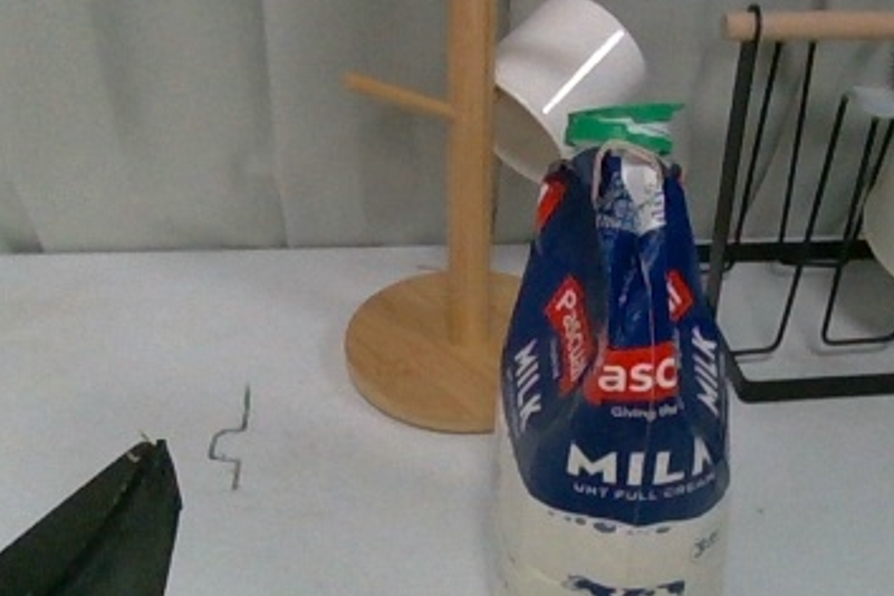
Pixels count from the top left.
Query: Is the gripper more to the left than the green cap at (640, 125) is? Write 1 for yes and 0 for no.
Result: 1
Query: Along the approach axis only, how far from the fingertips to the green cap at (640, 125)? Give it in centimeters.
Result: 18.0 centimetres
